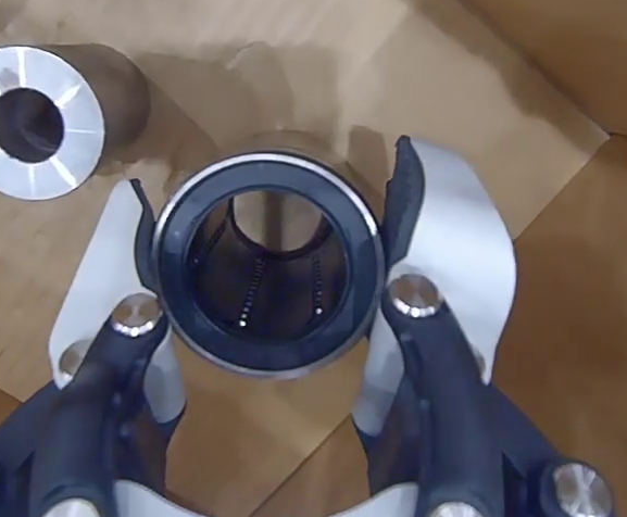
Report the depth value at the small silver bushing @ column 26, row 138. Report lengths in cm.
12.6 cm.

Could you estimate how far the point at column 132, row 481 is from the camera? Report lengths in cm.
7.7 cm.

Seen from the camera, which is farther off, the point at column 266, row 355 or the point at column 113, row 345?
The point at column 266, row 355.

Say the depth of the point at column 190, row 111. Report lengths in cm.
16.4 cm.

